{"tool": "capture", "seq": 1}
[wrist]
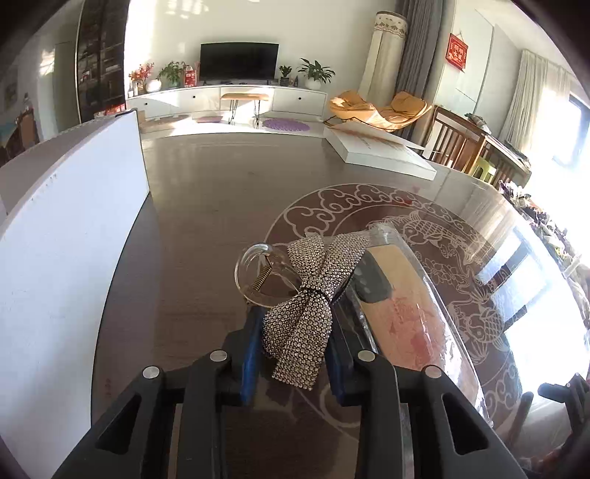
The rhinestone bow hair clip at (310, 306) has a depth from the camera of 10.5 cm.
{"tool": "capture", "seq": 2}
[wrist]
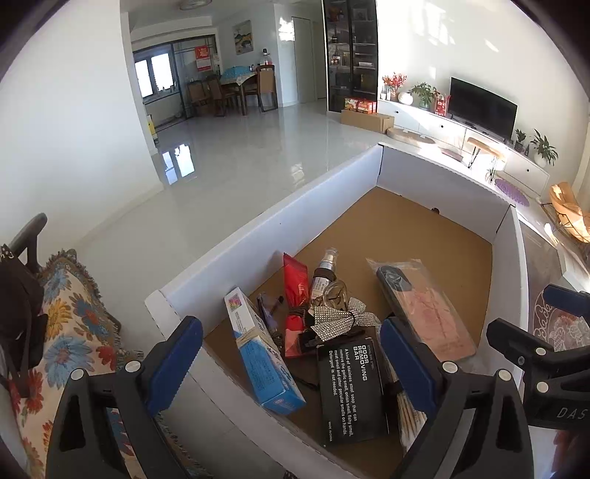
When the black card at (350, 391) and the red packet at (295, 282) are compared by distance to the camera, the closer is the black card.
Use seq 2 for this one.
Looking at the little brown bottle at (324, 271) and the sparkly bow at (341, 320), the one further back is the little brown bottle.
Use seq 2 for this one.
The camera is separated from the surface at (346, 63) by 227.8 cm.
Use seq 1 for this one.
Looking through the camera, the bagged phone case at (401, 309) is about 15.2 cm away.
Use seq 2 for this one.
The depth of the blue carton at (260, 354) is 17.0 cm.
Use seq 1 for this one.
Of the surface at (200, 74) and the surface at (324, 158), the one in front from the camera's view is the surface at (324, 158).
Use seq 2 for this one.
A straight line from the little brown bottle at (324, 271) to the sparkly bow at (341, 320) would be 9.1 cm long.
